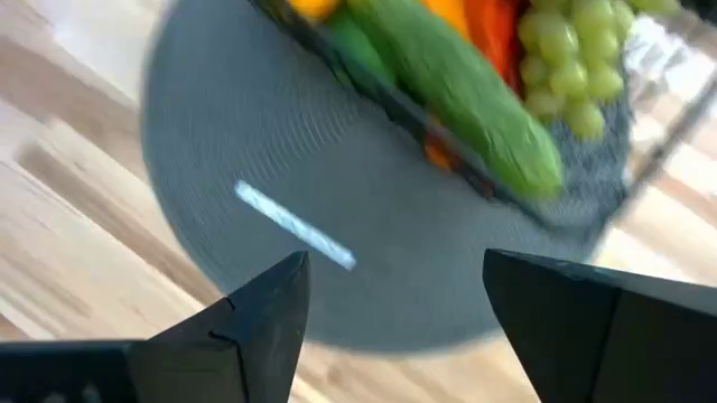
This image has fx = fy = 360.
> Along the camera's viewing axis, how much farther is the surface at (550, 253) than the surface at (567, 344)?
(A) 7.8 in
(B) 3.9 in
A
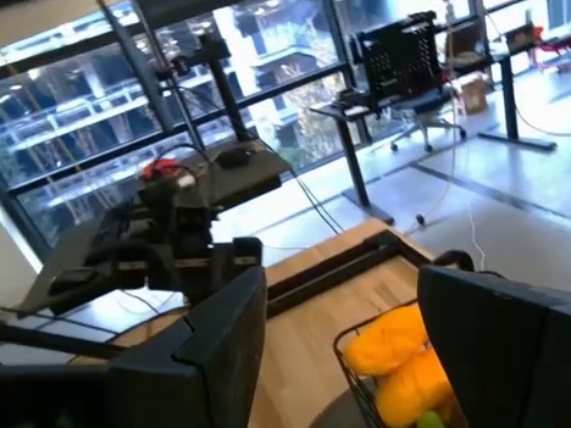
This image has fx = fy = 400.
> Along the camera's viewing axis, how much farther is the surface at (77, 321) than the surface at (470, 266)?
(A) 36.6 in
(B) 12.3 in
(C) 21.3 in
B
